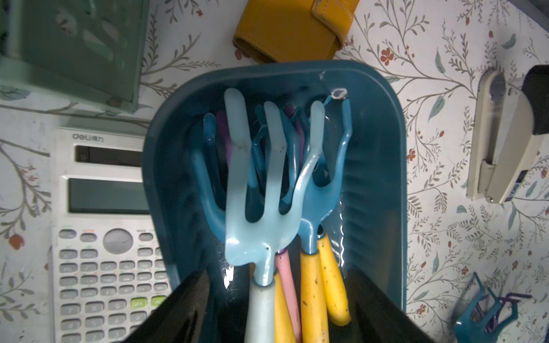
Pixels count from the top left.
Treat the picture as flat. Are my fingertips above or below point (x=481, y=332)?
Above

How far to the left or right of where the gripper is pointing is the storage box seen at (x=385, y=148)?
8.6 cm to the right

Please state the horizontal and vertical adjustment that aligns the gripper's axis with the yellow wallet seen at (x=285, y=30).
0.9 cm to the right; 11.2 cm up

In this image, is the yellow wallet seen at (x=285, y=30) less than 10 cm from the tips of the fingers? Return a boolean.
False

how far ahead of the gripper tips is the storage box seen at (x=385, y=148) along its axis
7.7 cm

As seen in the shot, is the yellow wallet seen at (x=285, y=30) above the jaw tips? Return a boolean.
True

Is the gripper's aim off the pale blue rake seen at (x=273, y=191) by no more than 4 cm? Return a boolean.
True

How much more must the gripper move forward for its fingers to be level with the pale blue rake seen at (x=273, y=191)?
4.1 cm

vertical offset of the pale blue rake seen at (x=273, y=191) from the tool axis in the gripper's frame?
2.2 cm up

